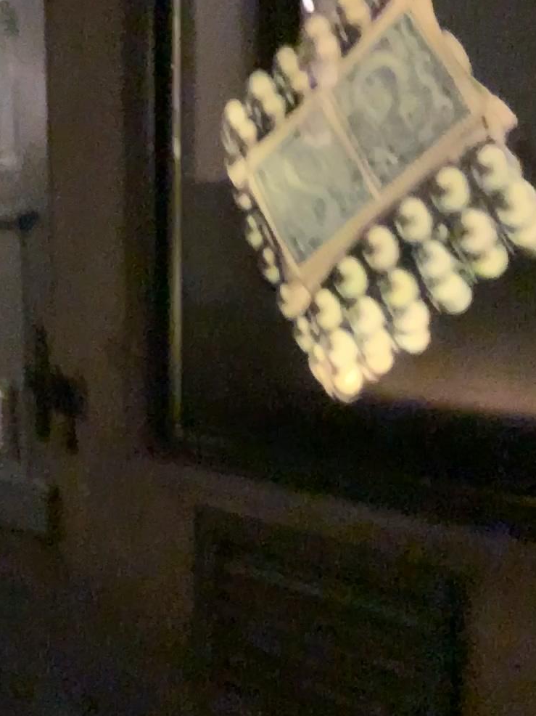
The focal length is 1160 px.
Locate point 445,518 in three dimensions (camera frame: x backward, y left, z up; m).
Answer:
(-2.09, -0.31, -0.28)

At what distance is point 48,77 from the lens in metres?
2.81

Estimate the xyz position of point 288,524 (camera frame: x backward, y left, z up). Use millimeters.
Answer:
(-2264, -38, -322)

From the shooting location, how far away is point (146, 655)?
2603mm

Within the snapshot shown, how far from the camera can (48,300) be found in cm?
290

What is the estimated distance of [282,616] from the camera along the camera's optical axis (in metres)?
2.28

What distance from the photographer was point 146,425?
2631 mm

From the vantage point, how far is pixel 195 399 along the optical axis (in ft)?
8.64

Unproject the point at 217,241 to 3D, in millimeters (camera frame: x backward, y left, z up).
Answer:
(-2640, 116, 267)

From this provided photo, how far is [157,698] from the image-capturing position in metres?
2.53

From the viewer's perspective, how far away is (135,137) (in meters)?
2.60

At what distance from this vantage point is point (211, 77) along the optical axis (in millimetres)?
2501
